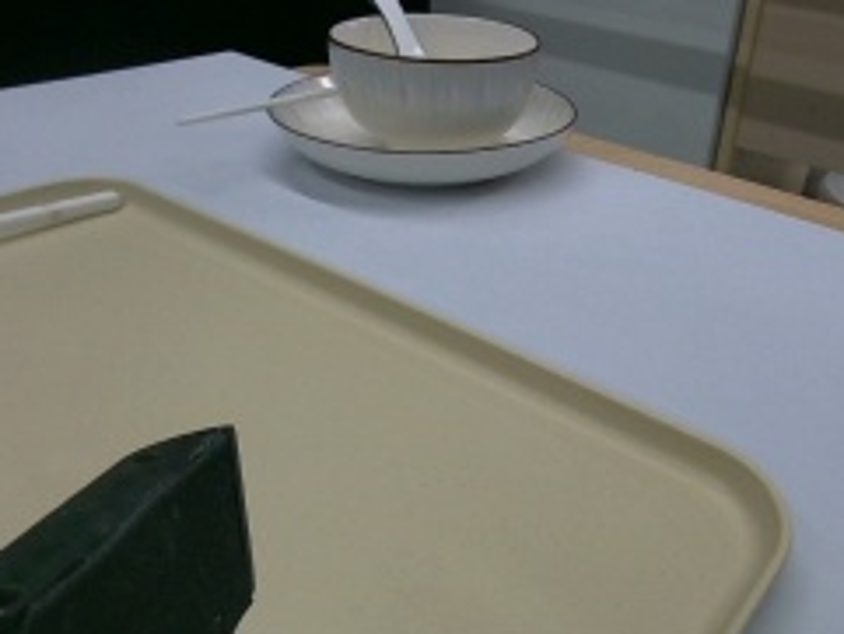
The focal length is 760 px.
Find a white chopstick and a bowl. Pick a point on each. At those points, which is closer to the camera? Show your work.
White chopstick: at (33, 218), depth ≈ 34.4 cm
Bowl: at (446, 99), depth ≈ 38.0 cm
Compare the depths: 34.4 < 38.0
Closer: white chopstick
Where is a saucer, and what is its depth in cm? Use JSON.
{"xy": [379, 169], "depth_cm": 39.0}
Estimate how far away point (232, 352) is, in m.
0.278
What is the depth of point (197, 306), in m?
0.302
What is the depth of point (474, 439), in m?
0.246
